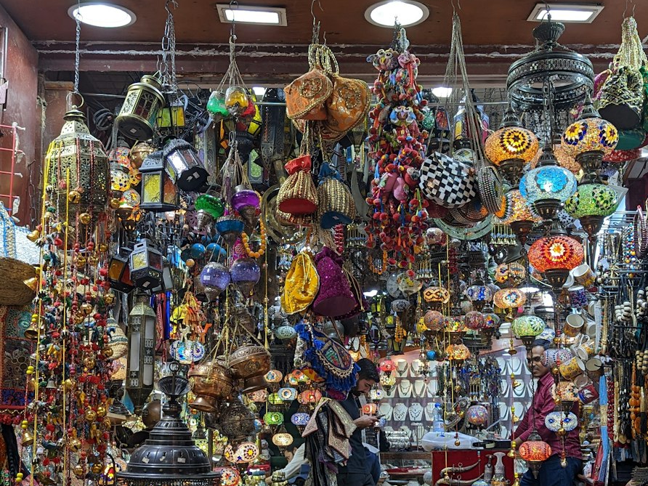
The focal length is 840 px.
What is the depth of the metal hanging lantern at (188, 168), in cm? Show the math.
Edge pixels: (168, 141), (200, 192)
True size ≈ 21.4 cm
Apparent size = √((200 − 168)² + (192 − 141)²) = 60 px
Depth = focal length × true size ÷ apparent size = 840 × 21.4 ÷ 60 = 299.6 cm
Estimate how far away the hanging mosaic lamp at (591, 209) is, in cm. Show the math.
Edge pixels: (614, 189), (582, 228)
True size ≈ 18.1 cm
Apparent size = √((614 − 582)² + (228 − 189)²) = 50 px
Depth = focal length × true size ÷ apparent size = 840 × 18.1 ÷ 50 = 304.1 cm
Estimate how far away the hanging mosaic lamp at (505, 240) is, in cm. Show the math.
Edge pixels: (500, 221), (500, 263)
True size ≈ 25.2 cm
Apparent size = 263 − 221 = 42 px
Depth = focal length × true size ÷ apparent size = 840 × 25.2 ÷ 42 = 504.0 cm
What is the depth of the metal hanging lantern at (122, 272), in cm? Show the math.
Edge pixels: (117, 255), (123, 291)
True size ≈ 15.2 cm
Apparent size = √((123 − 117)² + (291 − 255)²) = 36 px
Depth = focal length × true size ÷ apparent size = 840 × 15.2 ÷ 36 = 354.7 cm
